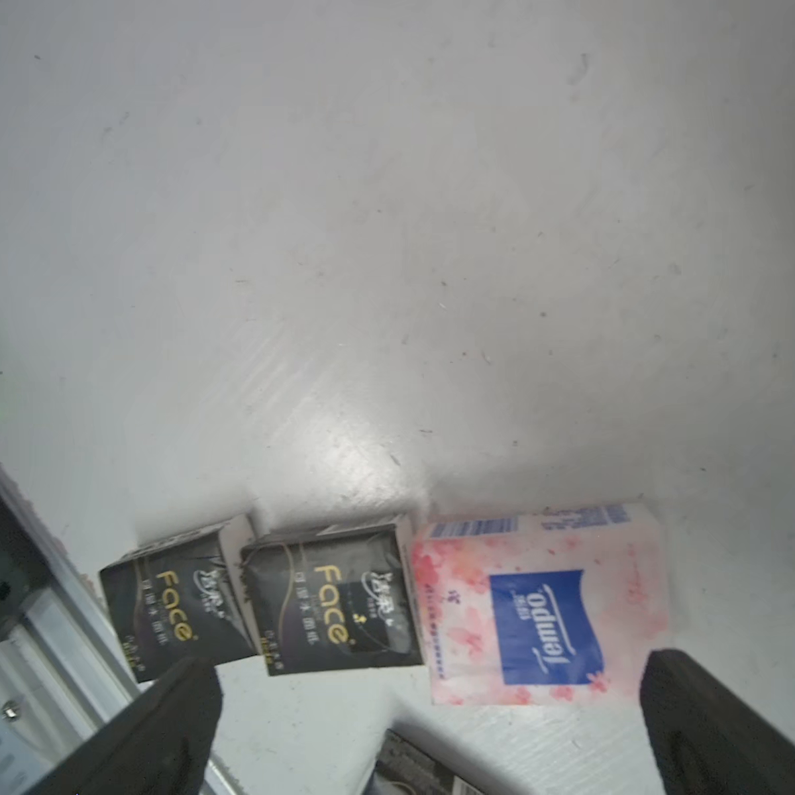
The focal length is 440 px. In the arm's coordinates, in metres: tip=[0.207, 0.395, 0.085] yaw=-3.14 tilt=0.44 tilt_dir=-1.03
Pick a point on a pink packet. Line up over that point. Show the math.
Pink packet: at (542, 594)
Spot straight below the gripper: (441, 575)
Gap right in the picture ≈ 0.030 m
Gap up in the picture ≈ -0.002 m
Picture right, in the arm's axes = (cos(yaw), sin(yaw)) = (cos(-3.14), sin(-3.14)) = (-1.000, -0.002)
Picture up, in the arm's axes = (-sin(yaw), cos(yaw)) = (0.002, -1.000)
Move = gap right * picture right + gap up * picture up = 0.030 * (-1.000, -0.002) + (-0.002) * (0.002, -1.000) = (-0.030, 0.002) m
Target = tip + move = (0.207, 0.395) + (-0.030, 0.002) = (0.177, 0.397) m
Distance to move = sqrt((-0.030)^2 + 0.002^2) = 0.030 m
Lined up before moving (within 0.02 m)? 0.030 >= 0.02, so no
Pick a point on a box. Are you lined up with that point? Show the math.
Box: at (326, 583)
Spot straight below the gripper: (441, 575)
Gap right in the picture ≈ -0.038 m
Gap up in the picture ≈ -0.009 m
Picture right, in the arm's axes = (cos(yaw), sin(yaw)) = (cos(-3.14), sin(-3.14)) = (-1.000, -0.002)
Picture up, in the arm's axes = (-sin(yaw), cos(yaw)) = (0.002, -1.000)
Move = gap right * picture right + gap up * picture up = -0.038 * (-1.000, -0.002) + (-0.009) * (0.002, -1.000) = (0.038, 0.009) m
Target = tip + move = (0.207, 0.395) + (0.038, 0.009) = (0.245, 0.404) m
Distance to move = sqrt(0.038^2 + 0.009^2) = 0.039 m
Lined up (within 0.02 m)? 0.039 >= 0.02, so no
